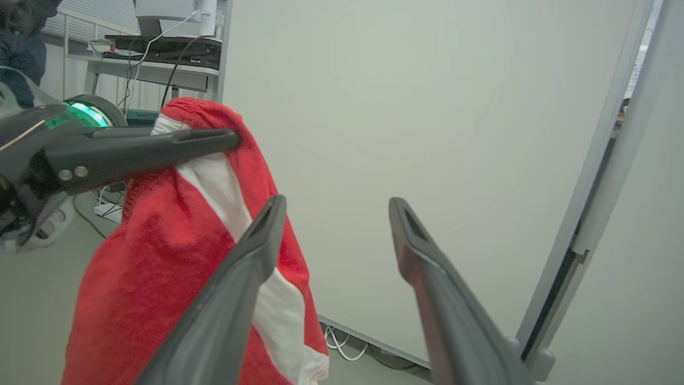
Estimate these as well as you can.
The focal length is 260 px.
**Question:** Can you tell how far point (539, 43) is from the camera, in cm?
**Answer:** 51.0

**Question:** Is point (608, 277) nearer to the camera than point (324, 16), or the other way round?
**Answer:** point (608, 277)

**Question:** Need the closer of point (542, 174) and point (377, 230) to the camera.
**Answer:** point (542, 174)

**Question:** How far off is point (395, 366) from whoever took this picture, in cm?
**Answer:** 77.5

**Question:** Could you estimate how far point (623, 55) is from the camera, in cm?
**Answer:** 46.1

**Question:** Between point (377, 230) and point (395, 366), what's the distance, in cm?
**Answer:** 43.1

**Question:** how far apart point (539, 43) and point (542, 174)
Measure in cm.
**Answer:** 27.0

